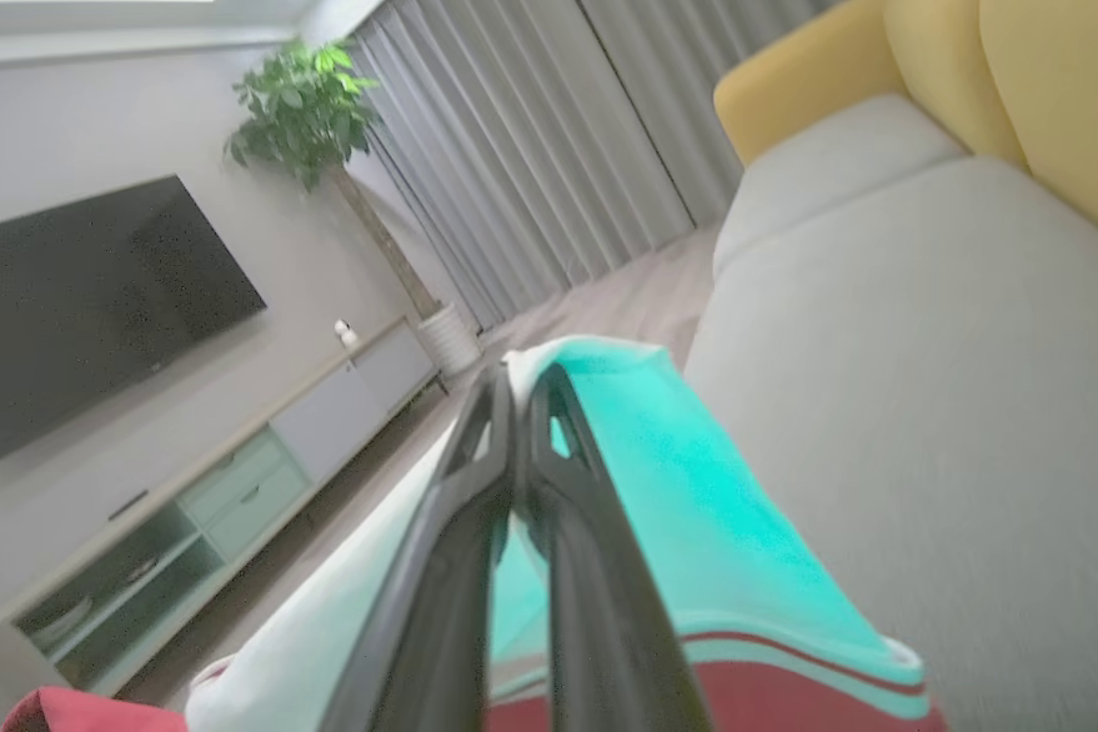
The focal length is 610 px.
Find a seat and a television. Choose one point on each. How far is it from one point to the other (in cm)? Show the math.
Seat: at (991, 381), depth ~ 54.5 cm
Television: at (53, 306), depth ~ 220.2 cm
Difference in the image plane ~ 211.2 cm
Depth difference = 220.2 - 54.5 = 165.7 cm
Distance = sqrt(difference in the image plane**2 + depth difference**2) = sqrt(211.2**2 + 165.7**2) = 268.4 cm
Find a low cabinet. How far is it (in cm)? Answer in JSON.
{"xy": [215, 520], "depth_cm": 212.5}
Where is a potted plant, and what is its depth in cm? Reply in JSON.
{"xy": [302, 108], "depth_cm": 323.4}
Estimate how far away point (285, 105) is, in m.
3.213
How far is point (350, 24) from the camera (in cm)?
380.7
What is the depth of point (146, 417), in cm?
239.1
